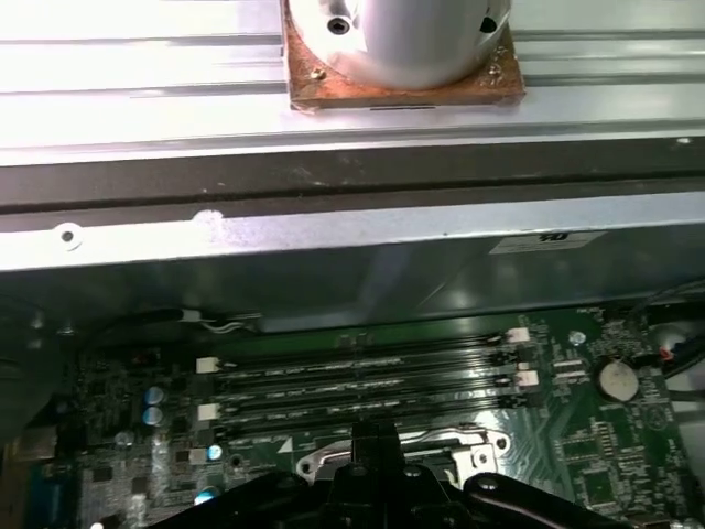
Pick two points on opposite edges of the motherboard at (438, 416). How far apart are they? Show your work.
Real size ≈ 29.6 cm
Endpoints: (67, 422), (673, 413)
Size in the image = √((673 - 67)² + (422 - 413)²) = 606 px
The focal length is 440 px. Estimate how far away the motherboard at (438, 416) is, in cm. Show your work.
Distance from the camera = focal length · real size / size in the image = 440 · 29.6 / 606 = 21.5 cm
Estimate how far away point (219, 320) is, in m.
0.187
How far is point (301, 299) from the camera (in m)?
0.165
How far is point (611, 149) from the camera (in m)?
0.085
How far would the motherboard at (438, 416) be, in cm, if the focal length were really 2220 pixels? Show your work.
Distance from the camera = focal length · real size / size in the image = 2220 · 29.6 / 606 = 108.4 cm
